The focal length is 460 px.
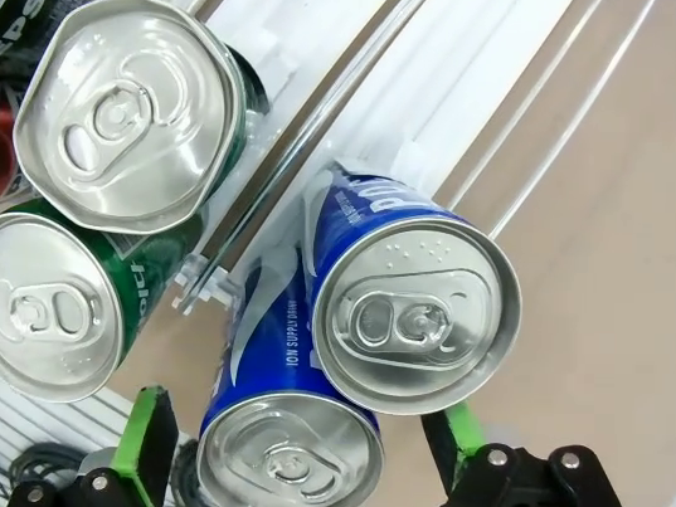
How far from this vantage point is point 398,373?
0.103 metres

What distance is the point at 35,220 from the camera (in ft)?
0.273

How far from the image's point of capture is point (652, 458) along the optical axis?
33.7cm

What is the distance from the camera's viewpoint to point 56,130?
0.077 meters

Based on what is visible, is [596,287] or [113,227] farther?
[596,287]

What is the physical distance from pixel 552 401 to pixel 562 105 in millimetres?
203

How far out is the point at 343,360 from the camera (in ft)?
0.327

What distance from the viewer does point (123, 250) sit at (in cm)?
10.0

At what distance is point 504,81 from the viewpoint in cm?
21.9

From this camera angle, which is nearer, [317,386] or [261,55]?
[317,386]

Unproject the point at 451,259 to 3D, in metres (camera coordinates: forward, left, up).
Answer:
(0.097, -0.025, -0.001)

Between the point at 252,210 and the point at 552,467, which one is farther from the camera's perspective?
the point at 252,210

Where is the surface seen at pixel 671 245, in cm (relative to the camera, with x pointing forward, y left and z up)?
(26.9, -24.3, 0.7)

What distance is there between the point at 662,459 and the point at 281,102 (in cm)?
47.2

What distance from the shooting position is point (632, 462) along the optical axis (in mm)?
332

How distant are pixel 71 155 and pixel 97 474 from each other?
6.9cm

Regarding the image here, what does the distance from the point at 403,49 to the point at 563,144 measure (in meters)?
0.110
